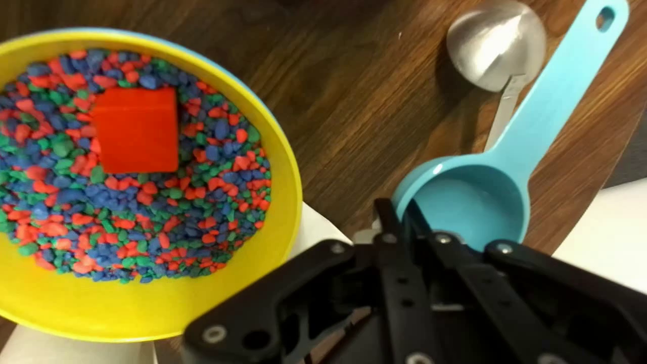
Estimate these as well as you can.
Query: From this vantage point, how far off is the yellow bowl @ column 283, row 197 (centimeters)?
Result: It's 22.1 cm away.
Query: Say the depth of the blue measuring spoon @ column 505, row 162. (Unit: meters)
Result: Close to 0.160 m.
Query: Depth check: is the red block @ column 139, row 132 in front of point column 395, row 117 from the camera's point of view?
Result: yes
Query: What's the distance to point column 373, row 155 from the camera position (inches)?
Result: Point column 373, row 155 sits about 11.6 in away.
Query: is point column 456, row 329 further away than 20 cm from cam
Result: no
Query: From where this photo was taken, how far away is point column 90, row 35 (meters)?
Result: About 0.144 m from the camera.
